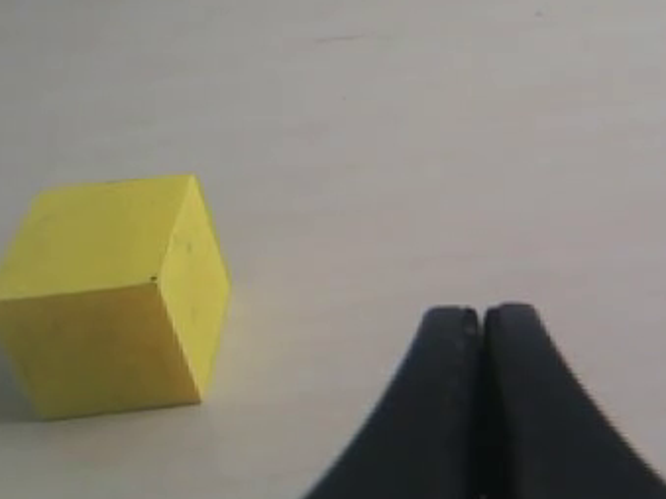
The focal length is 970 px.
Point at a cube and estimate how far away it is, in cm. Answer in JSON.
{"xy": [109, 295], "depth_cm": 30.7}
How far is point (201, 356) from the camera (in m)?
0.34
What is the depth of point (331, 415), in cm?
32.0
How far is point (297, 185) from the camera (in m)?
0.43
